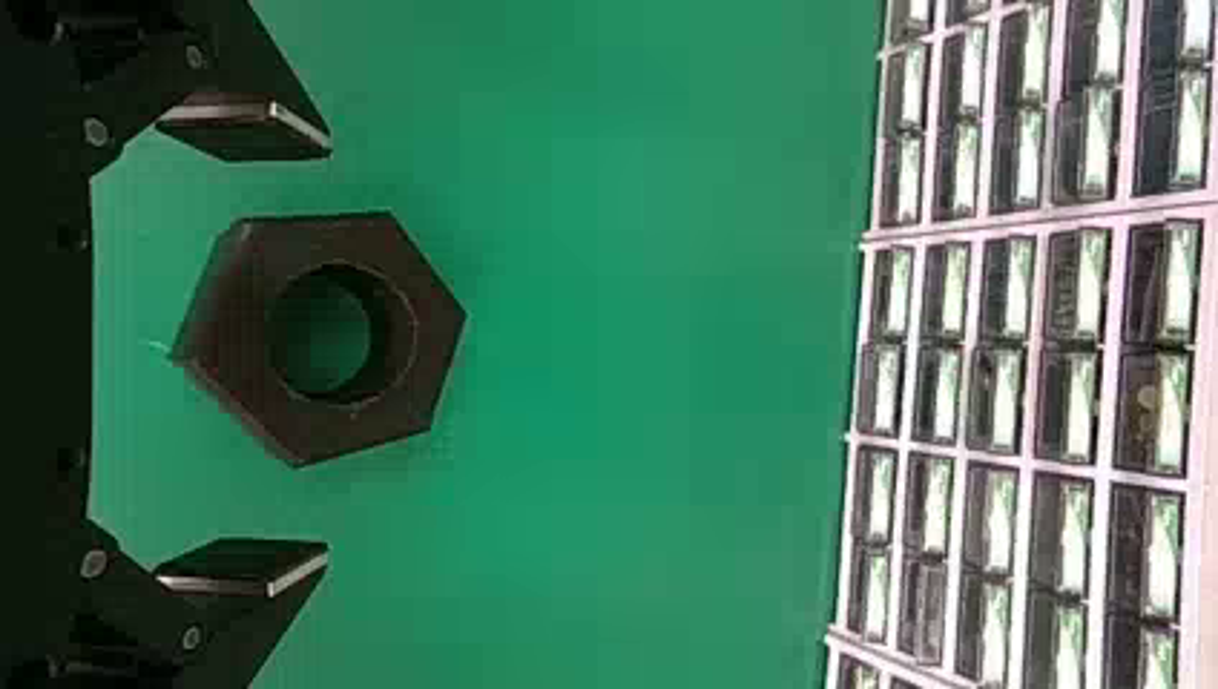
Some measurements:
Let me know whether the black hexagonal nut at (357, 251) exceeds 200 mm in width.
No.
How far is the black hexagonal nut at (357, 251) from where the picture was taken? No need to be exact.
Depth: 217 mm.
